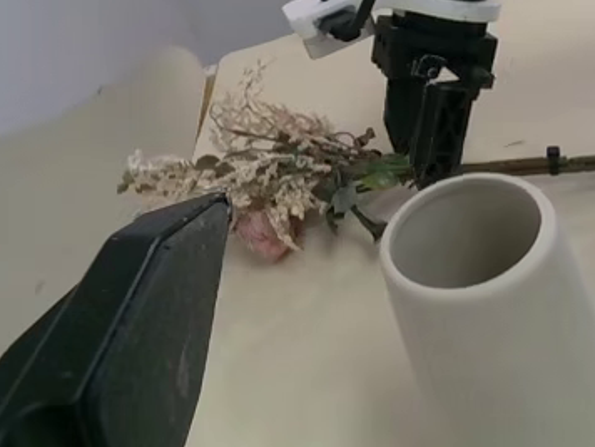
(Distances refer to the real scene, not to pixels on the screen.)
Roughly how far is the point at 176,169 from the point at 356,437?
0.216 metres

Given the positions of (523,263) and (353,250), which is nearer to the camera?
(523,263)

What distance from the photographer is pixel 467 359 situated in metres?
0.195

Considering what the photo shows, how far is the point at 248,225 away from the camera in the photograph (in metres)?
0.439

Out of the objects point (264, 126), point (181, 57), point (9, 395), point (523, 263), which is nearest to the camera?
point (9, 395)

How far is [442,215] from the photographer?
0.226 m

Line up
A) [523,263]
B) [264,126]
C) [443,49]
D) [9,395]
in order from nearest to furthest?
[9,395]
[523,263]
[443,49]
[264,126]

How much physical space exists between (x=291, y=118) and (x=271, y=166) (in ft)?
0.140

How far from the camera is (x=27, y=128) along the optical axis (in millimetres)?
863

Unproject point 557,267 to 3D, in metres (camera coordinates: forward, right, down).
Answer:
(0.188, 0.077, 0.013)

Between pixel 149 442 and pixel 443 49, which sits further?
pixel 443 49

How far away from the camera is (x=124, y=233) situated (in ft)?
0.270

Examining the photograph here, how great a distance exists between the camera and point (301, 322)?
1.330 ft

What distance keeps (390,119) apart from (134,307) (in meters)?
0.343

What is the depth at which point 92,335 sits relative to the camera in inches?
2.68

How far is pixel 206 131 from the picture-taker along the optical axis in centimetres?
65.9

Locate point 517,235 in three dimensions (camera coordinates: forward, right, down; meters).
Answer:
(0.214, 0.074, 0.004)

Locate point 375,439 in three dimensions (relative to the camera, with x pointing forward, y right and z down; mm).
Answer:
(325, 39, 104)

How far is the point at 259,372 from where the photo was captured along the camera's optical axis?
38.9cm

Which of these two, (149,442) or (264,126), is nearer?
(149,442)

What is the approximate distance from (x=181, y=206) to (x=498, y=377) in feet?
0.453

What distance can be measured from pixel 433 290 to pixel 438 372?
3.2 centimetres

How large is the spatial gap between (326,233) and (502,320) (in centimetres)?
27.5
